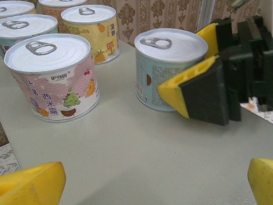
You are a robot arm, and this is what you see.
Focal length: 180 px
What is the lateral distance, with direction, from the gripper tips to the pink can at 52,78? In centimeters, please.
8.6cm left
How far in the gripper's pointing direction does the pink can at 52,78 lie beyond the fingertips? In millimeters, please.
77mm
